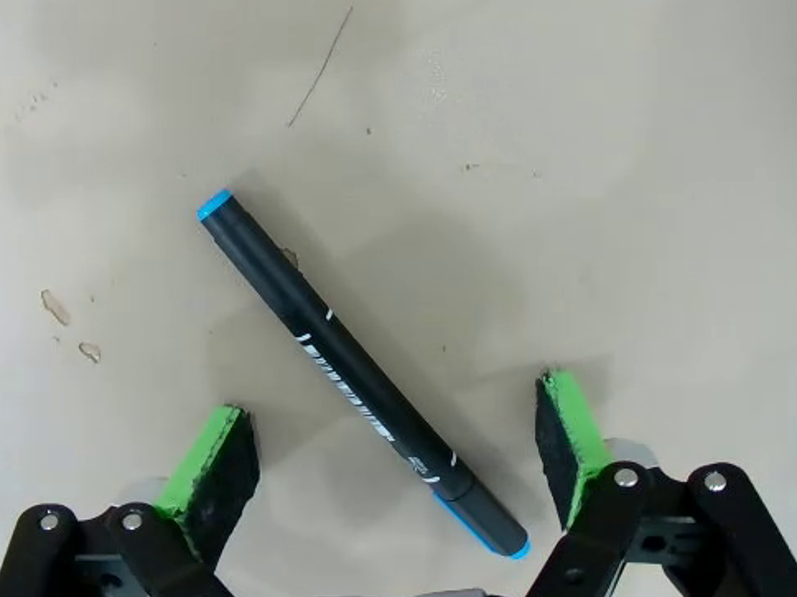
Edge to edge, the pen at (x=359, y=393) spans 1.0 centimetres.
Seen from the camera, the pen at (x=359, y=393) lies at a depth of 13.4 centimetres.
